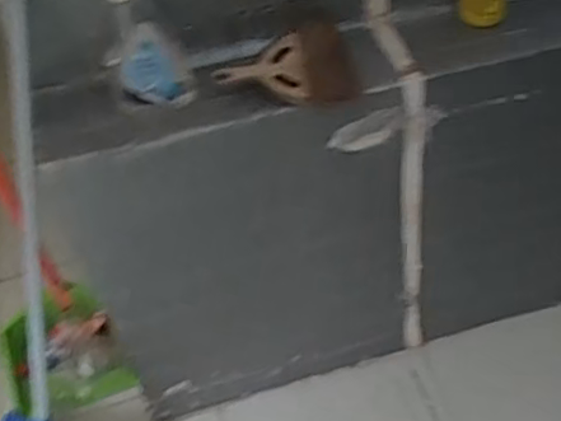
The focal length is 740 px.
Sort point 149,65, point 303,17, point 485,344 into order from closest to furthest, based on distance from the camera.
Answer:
point 149,65 → point 303,17 → point 485,344

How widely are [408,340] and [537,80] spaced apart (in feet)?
1.91

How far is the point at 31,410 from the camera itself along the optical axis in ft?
4.12

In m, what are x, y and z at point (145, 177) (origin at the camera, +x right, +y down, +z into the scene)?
(-0.174, -0.043, 0.983)

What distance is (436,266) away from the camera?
124.8 cm

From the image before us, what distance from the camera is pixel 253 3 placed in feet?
3.23

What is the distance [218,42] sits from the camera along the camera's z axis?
1.01 m

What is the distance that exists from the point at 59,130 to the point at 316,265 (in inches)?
17.72

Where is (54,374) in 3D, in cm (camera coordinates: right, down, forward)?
(-40.5, 29.5, 138.6)

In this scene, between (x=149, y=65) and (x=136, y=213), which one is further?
(x=136, y=213)

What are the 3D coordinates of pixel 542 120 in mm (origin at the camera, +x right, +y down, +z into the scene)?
(396, -137, 1087)

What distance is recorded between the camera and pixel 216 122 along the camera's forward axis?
96.5 cm

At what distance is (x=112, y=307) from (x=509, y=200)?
25.71 inches

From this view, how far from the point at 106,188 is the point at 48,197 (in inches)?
2.89

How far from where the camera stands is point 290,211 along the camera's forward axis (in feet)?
3.55

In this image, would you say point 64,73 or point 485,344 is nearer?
point 64,73

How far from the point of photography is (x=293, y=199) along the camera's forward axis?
106.6 cm

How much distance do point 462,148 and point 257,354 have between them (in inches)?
20.44

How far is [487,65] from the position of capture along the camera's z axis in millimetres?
987

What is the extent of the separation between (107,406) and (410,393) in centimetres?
55.9

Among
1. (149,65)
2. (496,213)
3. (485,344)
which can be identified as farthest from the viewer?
(485,344)

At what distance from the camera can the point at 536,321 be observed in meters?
1.45
